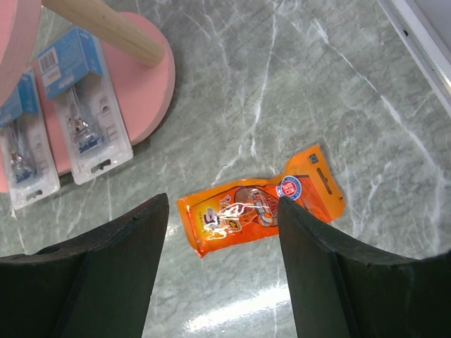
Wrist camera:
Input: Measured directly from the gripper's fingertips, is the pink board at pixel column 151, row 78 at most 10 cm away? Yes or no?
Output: no
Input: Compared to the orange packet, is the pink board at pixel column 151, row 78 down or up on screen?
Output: up
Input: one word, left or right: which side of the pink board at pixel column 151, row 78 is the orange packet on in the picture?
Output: right
